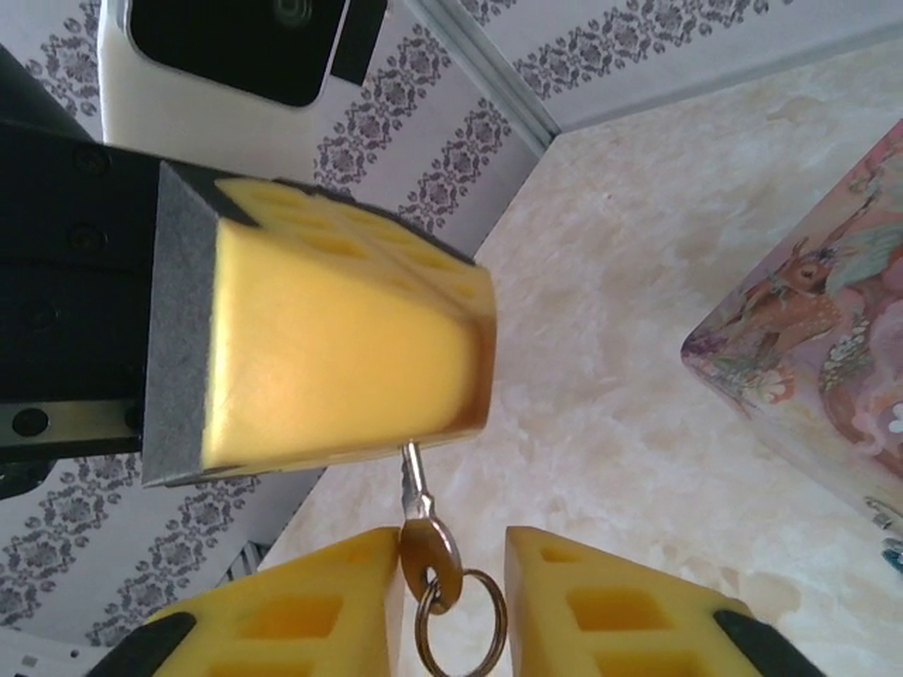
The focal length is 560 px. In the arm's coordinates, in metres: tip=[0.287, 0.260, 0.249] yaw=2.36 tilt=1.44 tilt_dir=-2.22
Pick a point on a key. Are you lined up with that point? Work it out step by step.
Key: pixel (421, 543)
Going straight down, the gripper lands at: (455, 553)
Gap right in the picture ~ -0.001 m
Gap up in the picture ~ -0.001 m
Picture right, in the arm's axes = (cos(yaw), sin(yaw)) = (cos(2.36), sin(2.36)) = (-0.710, 0.704)
Picture up, in the arm's axes = (-sin(yaw), cos(yaw)) = (-0.704, -0.710)
Move = gap right * picture right + gap up * picture up = -0.001 * (-0.710, 0.704) + (-0.001) * (-0.704, -0.710) = (0.001, 0.000) m
Target = tip + move = (0.287, 0.260) + (0.001, 0.000) = (0.288, 0.260) m
Length of the move = sqrt(0.001**2 + 0.000**2) = 0.001 m
Lined up (within 0.02 m)? 0.001 < 0.02, so yes
